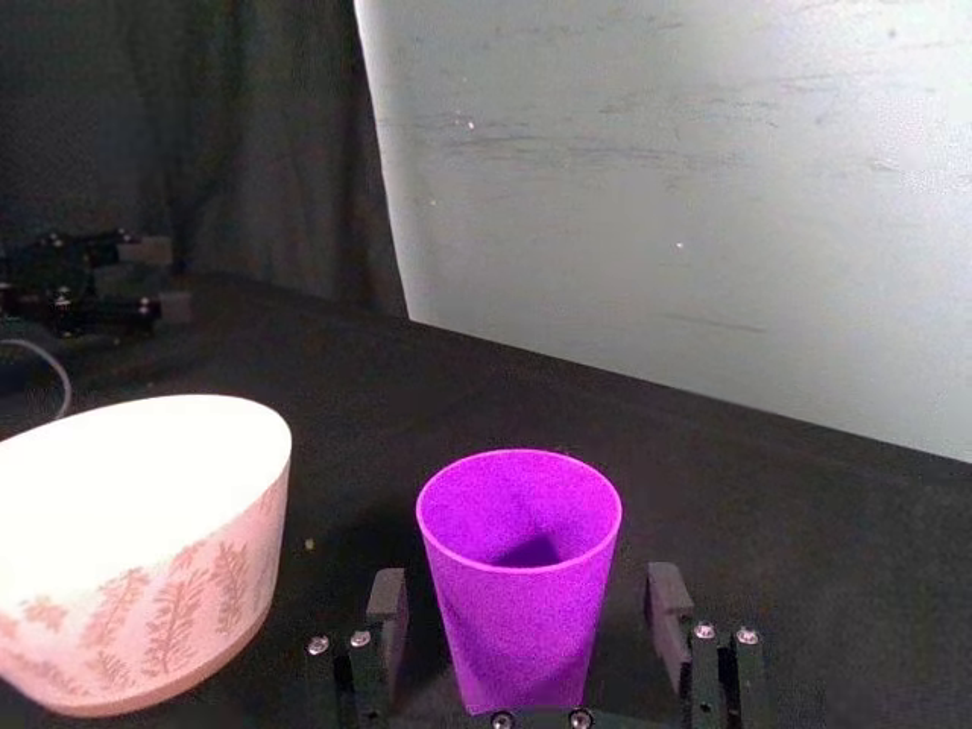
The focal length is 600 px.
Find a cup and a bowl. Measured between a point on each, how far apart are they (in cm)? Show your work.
Cup: at (518, 524), depth ≈ 22.5 cm
Bowl: at (143, 508), depth ≈ 28.2 cm
Difference in the image plane ≈ 17.5 cm
Depth difference = 28.2 − 22.5 = 5.7 cm
Straight-line distance = √(difference in the image plane² + depth difference²) = √(17.5² + 5.7²) = 18.4 cm
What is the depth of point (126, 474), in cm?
27.7
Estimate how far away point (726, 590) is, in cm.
26.5
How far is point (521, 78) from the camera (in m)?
0.76
